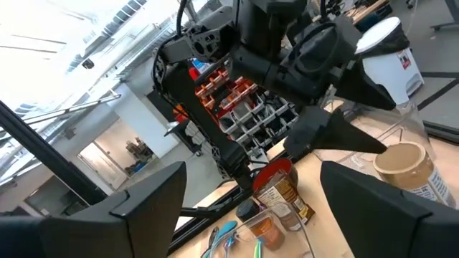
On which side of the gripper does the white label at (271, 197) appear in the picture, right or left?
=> Right
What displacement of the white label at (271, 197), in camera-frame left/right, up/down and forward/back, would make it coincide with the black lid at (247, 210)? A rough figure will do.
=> 45 mm left / 24 mm down / 1 mm back
